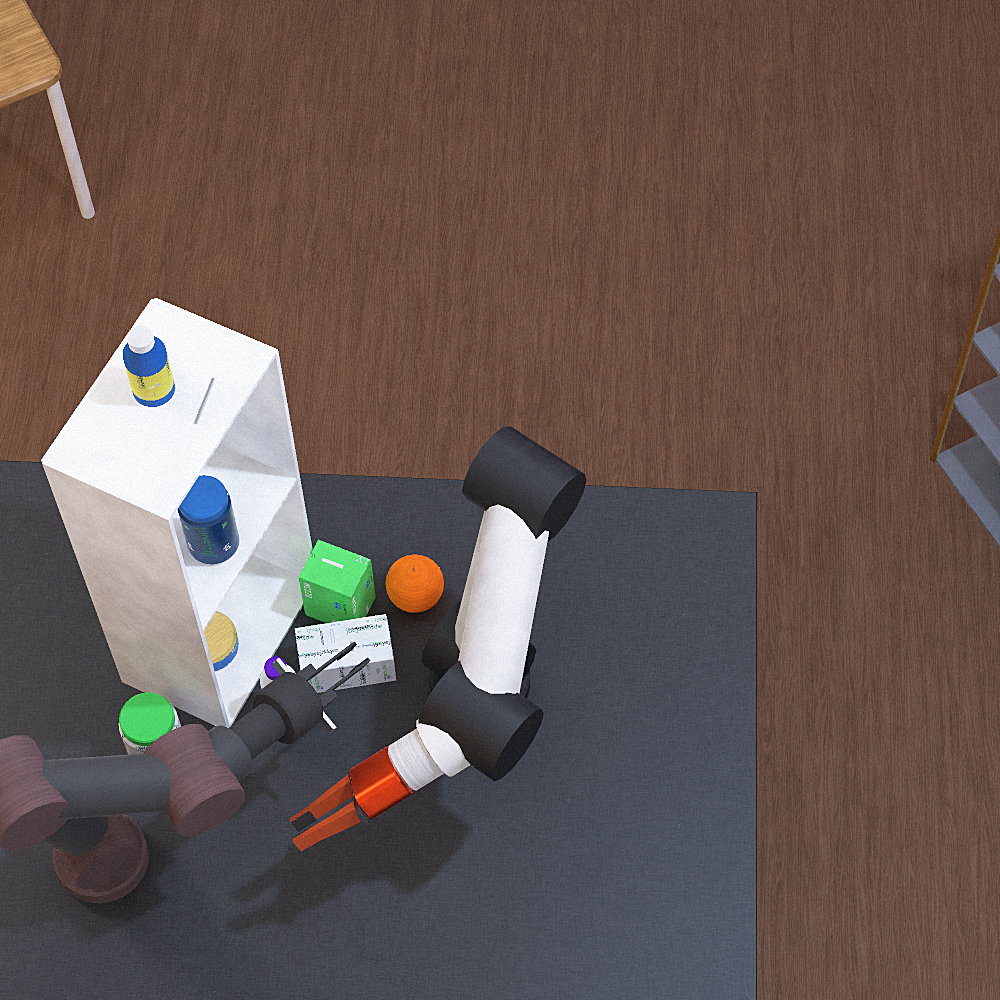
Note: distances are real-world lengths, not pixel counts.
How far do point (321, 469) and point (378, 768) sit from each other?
1680mm

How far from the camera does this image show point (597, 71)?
5.005 metres

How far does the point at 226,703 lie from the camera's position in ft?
10.642

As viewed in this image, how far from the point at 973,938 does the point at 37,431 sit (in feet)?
6.664

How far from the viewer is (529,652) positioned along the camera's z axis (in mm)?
3161

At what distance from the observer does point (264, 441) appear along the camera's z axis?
3.022 meters

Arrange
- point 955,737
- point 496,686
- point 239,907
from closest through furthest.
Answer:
point 496,686 < point 239,907 < point 955,737

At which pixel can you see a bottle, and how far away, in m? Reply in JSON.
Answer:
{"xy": [148, 368], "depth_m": 2.697}

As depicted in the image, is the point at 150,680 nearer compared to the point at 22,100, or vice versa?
the point at 150,680

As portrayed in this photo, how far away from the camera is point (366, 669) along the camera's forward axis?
3.217m

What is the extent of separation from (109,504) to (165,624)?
0.973 feet

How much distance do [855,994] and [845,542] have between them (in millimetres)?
887

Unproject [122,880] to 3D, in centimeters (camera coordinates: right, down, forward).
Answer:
(-50.3, 50.7, 308.9)

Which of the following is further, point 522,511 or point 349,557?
point 349,557

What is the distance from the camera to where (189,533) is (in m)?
2.941

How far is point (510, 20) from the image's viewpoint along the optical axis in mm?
5077

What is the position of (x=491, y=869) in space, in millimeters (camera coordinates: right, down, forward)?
(-11, 499, 3128)

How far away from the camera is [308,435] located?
179.78 inches
